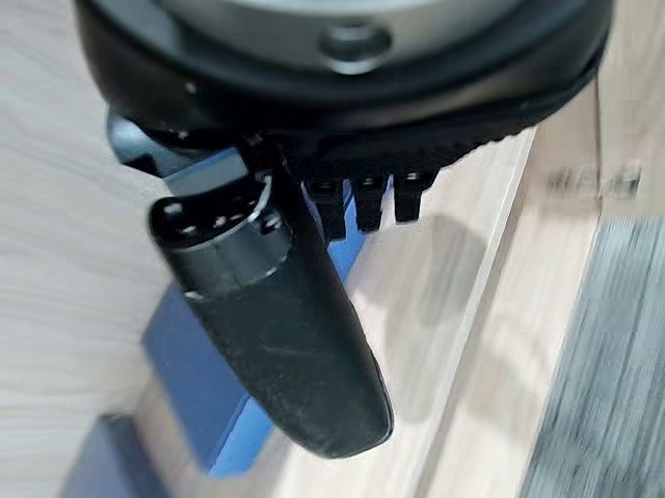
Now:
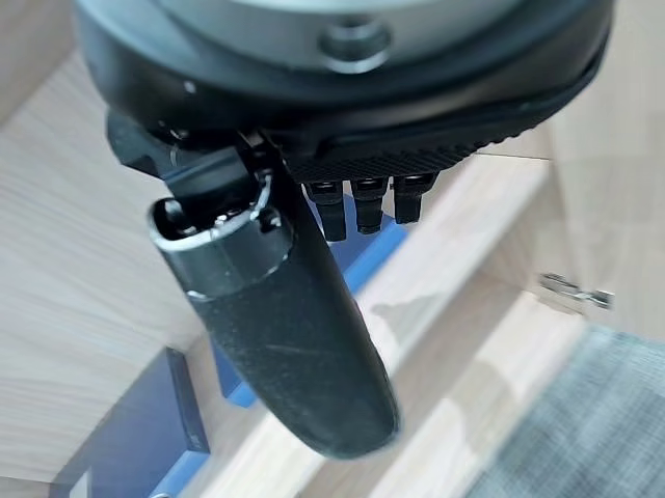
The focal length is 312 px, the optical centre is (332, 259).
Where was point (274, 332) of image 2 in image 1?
on the gripper
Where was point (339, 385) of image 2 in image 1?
on the gripper
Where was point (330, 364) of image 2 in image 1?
on the gripper
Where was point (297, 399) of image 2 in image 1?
on the gripper
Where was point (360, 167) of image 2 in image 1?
on the gripper
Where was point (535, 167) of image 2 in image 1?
out of view
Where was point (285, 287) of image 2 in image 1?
on the gripper
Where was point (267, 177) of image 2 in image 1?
on the gripper
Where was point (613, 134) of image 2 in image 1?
out of view
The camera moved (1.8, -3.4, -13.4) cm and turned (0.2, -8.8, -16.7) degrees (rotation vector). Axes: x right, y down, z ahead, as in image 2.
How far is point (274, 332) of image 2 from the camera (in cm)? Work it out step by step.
In image 1: it moves with the camera, so can't triangulate
Depth ≈ 6.7 cm
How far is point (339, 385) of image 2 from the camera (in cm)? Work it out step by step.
In image 1: it moves with the camera, so can't triangulate
Depth ≈ 7.9 cm
